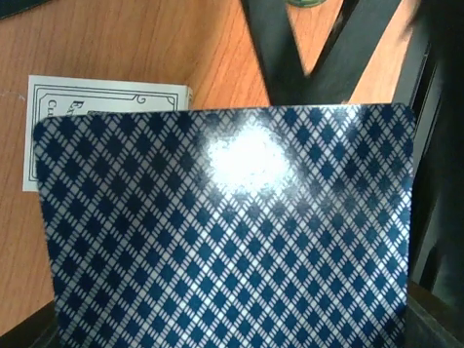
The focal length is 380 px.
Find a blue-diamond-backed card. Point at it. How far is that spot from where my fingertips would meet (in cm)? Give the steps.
Where the fingertips would meet: pixel (248, 291), depth ≈ 9.5 cm
Blue-diamond-backed card: pixel (228, 244), depth ≈ 6.4 cm
Ahead = object depth - fingertip depth = 6.4 - 9.5 = -3.1 cm
Right of the fingertips ≈ -0.4 cm
Down from the fingertips ≈ -1.9 cm
Straight-line distance = √(ahead² + right² + down²) = √((-3.1)² + (-0.4)² + (-1.9)²) = 3.7 cm
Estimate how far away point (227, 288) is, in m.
0.065
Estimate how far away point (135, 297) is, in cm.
6.3
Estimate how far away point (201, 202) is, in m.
0.062
